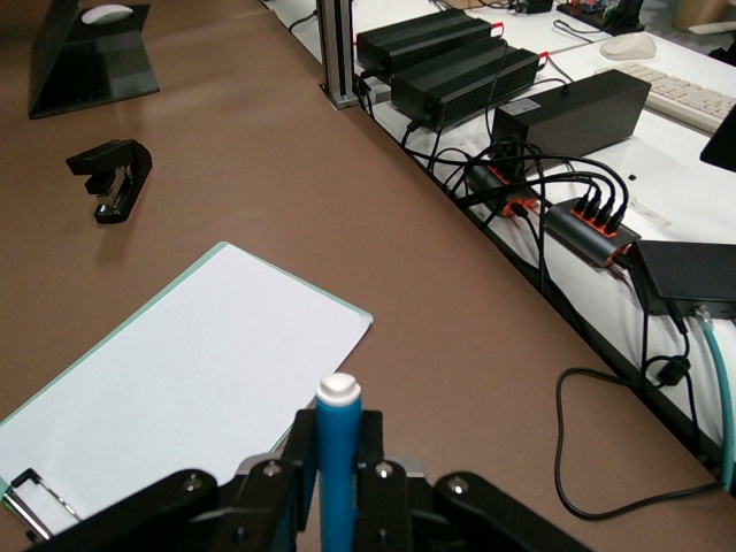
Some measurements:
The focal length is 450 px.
### Between the spot at pixel 23,491 and the blue marker seen at 337,459, what's the distance? Write numbers in words.
Fourteen inches.

### what's the gap in depth from the blue marker seen at 337,459 to the spot at pixel 244,113
Write numbers in words.
Twenty-four inches.

### If I'm looking through this camera, how far away is the spot at pixel 634,41? Write numbers in words.
Thirty-four inches.

### Work out how far the spot at pixel 244,201 is from the camera's viewpoint. Write numbers in words.
Twenty-three inches.

### Of the spot at pixel 329,176 and the spot at pixel 614,384, which lies nearer to the camera?
The spot at pixel 614,384.

### Tell me the distance from the camera to the spot at pixel 23,491. Write numbers in words.
Fourteen inches.

